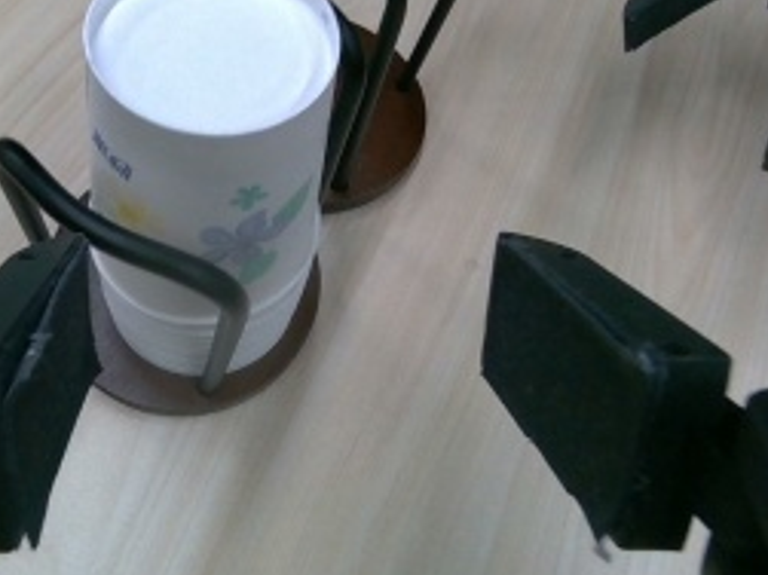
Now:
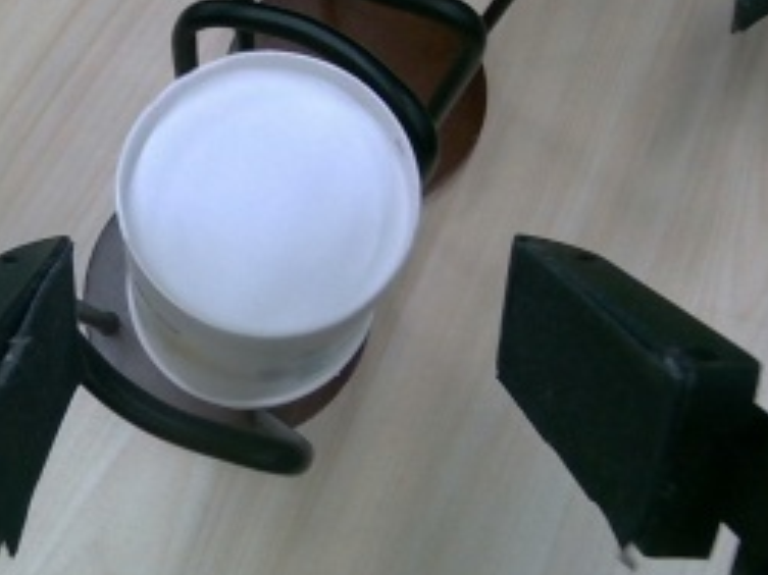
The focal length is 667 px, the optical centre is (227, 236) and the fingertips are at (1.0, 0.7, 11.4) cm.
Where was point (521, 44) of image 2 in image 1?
[457, 82]
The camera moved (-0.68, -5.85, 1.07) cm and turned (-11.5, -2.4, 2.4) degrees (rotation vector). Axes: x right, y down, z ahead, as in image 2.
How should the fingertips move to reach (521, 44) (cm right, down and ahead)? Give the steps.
Match in image 1: (457, 82)
Lens distortion: small
Without the rotation = (457, 82) rotated by (11.5, 2.4, -2.4) degrees = (497, -83)
Disparity in y = -83 - 44 = -127 px
Pixels from centre = -83 - 236 = -319 px
Depth = (focal length × move down - pixels from centre × move ahead) / disparity = (667 × (-5.85) - (-319) × 1.07) / (-127) = (-3901.95 - (-341.33)) / (-127) = -3560.62 / (-127) = 28.0 cm
Right of the camera ≈ 12.5 cm
Down from the camera ≈ -8.1 cm
Offset = (right, down, depth) - fingertips = (12.5, -8.1, 28.0) - (1.0, 0.7, 11.4) = (11.5, -8.8, 16.6) cm
If I closed now, would that point be between the fingertips? no
